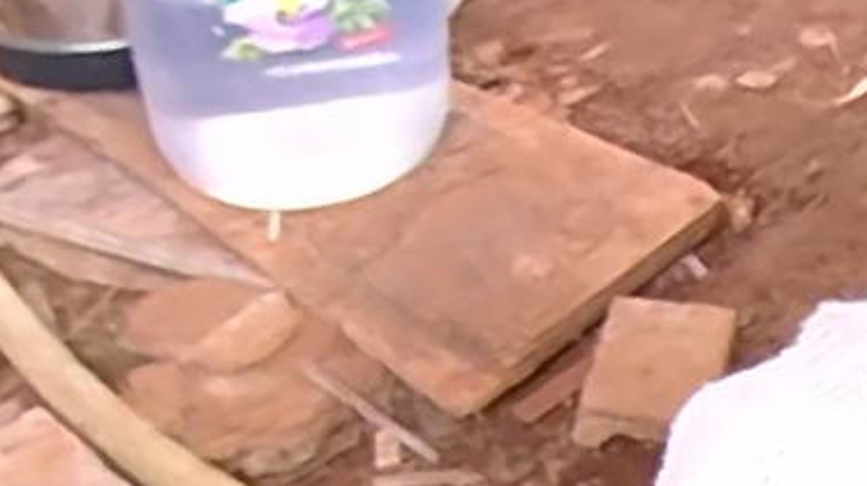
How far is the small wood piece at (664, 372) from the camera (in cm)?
51.1
